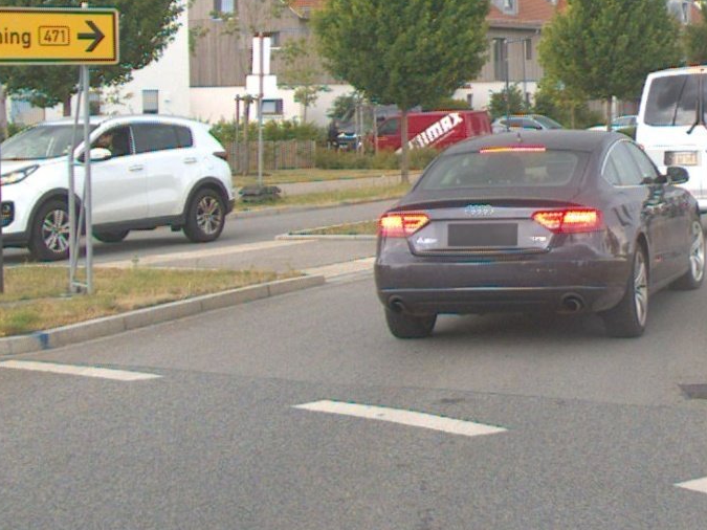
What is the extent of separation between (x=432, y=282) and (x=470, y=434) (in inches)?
113

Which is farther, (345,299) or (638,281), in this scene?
(345,299)

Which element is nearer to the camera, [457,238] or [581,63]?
[457,238]

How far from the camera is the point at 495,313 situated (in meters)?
11.3

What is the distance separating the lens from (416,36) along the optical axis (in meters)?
40.1

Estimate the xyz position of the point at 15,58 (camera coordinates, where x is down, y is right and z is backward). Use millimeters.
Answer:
(-1643, -2777, -14447)

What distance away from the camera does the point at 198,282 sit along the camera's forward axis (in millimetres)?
16027

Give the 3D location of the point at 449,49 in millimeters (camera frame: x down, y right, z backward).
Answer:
(-4904, 2288, -40528)

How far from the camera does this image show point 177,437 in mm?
8622

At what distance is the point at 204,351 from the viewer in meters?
12.0

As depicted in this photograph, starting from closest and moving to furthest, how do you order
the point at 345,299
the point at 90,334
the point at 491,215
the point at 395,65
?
the point at 491,215, the point at 90,334, the point at 345,299, the point at 395,65

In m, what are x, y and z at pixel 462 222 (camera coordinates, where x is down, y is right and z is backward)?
(-0.26, 0.71, -11.03)

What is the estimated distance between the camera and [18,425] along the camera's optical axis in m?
9.03

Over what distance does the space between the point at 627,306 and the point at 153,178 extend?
11541 mm

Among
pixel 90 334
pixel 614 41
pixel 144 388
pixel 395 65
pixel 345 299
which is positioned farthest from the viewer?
pixel 614 41

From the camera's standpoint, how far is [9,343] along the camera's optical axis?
12418 millimetres

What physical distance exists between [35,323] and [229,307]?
207 cm

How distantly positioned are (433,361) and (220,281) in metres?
5.07

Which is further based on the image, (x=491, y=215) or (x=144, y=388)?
(x=491, y=215)

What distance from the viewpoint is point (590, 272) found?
10.9 metres

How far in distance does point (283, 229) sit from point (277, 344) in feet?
40.0

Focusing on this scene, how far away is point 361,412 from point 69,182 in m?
12.2

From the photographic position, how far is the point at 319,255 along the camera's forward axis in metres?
19.2
